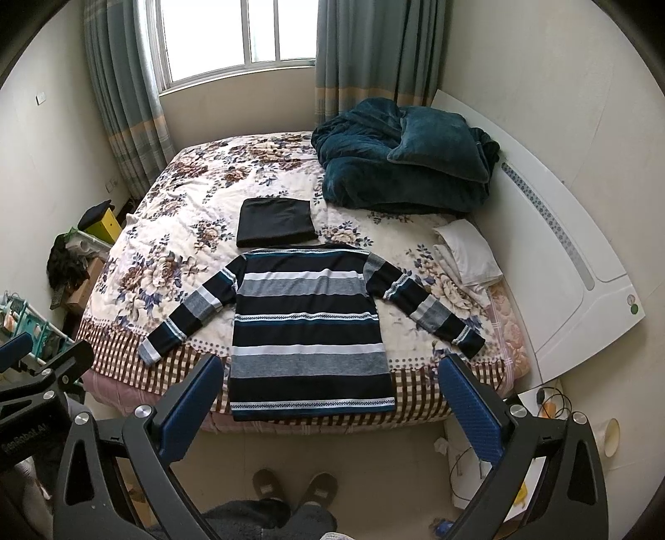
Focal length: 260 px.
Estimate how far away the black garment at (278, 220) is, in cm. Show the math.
True size ≈ 29.8 cm
Opposite edges: (238, 223), (311, 218)
Size in the image = √((311 − 238)² + (223 − 218)²) = 73 px
Depth = focal length × true size / size in the image = 260 × 29.8 / 73 = 106.1 cm
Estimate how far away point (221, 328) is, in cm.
72.6
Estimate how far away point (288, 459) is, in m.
0.86
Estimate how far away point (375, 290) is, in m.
0.84
